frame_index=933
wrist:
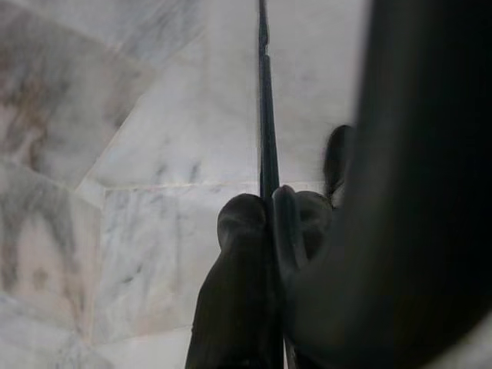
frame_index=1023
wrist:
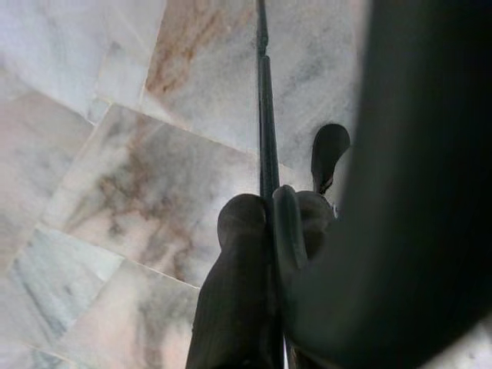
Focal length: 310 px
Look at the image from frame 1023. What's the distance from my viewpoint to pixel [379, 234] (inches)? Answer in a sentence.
The distance from the camera to pixel [379, 234] is 2.9 inches.

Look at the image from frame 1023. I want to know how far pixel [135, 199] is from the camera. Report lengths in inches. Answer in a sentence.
The distance from the camera to pixel [135, 199] is 25.1 inches.

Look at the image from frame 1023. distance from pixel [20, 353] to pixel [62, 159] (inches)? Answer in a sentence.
The estimated distance from pixel [62, 159] to pixel [20, 353] is 18.8 inches.

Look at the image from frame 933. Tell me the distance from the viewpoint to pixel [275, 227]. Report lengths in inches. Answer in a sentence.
From where the picture was taken, pixel [275, 227] is about 3.3 inches away.

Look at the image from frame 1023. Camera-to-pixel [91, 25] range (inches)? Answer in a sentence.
The picture puts pixel [91, 25] at a depth of 23.0 inches.

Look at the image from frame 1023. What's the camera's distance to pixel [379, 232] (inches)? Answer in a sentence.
Pixel [379, 232] has a depth from the camera of 2.9 inches.

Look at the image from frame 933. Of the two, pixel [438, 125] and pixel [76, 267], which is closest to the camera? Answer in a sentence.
For pixel [438, 125] versus pixel [76, 267], closer to the camera is pixel [438, 125].

